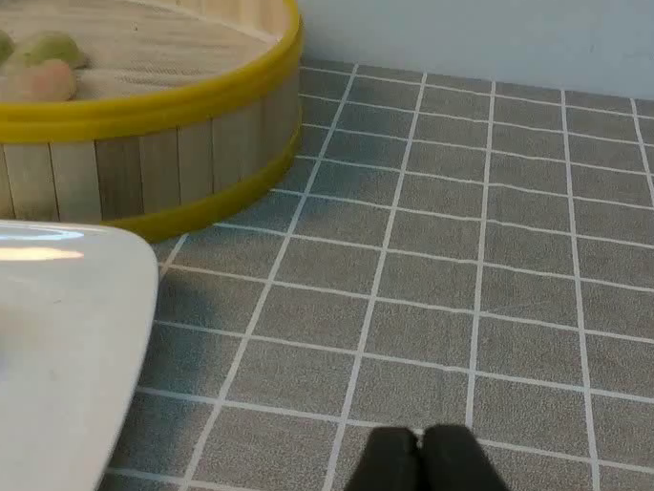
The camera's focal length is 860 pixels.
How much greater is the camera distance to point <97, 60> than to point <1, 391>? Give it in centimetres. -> 17.6 centimeters
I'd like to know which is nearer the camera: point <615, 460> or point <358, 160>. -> point <615, 460>
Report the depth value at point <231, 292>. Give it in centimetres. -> 38.3 centimeters
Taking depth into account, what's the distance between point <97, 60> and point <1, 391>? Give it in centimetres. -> 23.6 centimeters
